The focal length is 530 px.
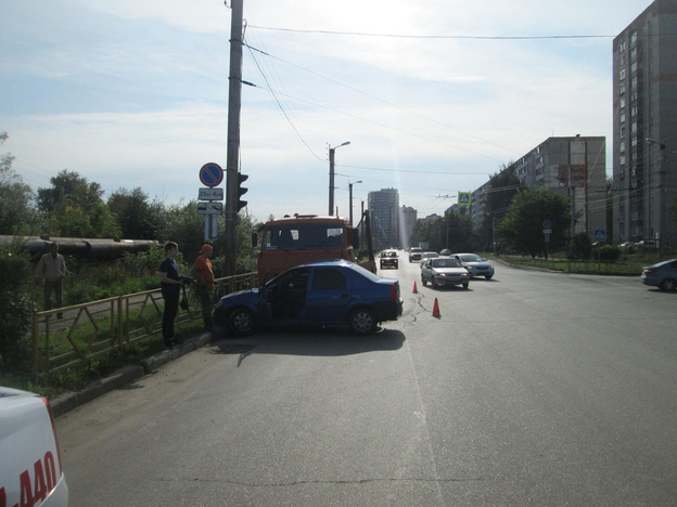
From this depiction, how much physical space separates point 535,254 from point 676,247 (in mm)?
13535

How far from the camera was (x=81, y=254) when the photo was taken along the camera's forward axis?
2053 centimetres

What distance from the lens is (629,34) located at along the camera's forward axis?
69.4 metres

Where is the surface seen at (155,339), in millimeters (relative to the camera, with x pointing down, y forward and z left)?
(1468, 8984, 3111)

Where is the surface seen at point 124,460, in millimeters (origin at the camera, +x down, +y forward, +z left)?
(1717, 4363, 1771)

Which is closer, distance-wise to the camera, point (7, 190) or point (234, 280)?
point (234, 280)

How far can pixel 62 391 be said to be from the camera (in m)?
5.93

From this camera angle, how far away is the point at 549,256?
63.7 m

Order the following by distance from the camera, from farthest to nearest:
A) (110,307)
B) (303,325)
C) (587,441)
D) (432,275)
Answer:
(432,275)
(303,325)
(110,307)
(587,441)

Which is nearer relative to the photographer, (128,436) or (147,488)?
(147,488)

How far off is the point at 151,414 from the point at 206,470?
72.1 inches

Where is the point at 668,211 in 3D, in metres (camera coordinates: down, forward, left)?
(-4.92, 62.19, -38.91)

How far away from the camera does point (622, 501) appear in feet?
11.5

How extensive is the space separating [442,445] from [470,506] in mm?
1080

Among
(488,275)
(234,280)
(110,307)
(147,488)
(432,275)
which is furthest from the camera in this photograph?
(488,275)

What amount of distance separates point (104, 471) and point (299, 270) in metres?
7.02

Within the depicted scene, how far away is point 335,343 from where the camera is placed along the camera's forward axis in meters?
9.80

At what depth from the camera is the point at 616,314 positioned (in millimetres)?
13398

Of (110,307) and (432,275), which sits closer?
(110,307)

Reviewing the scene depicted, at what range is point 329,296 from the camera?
10.7 m

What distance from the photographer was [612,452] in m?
4.36

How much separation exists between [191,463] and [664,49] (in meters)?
75.5

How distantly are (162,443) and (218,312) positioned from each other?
614 centimetres
